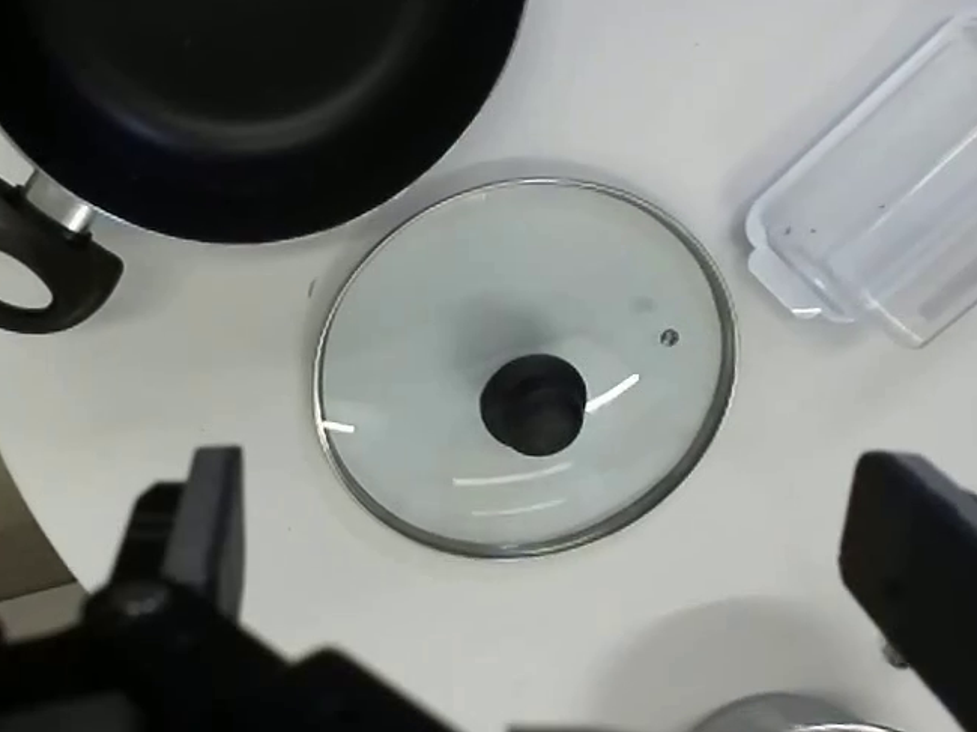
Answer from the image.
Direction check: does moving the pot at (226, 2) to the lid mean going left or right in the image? right
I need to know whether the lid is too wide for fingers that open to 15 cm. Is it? yes
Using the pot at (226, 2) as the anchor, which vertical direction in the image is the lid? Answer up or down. down
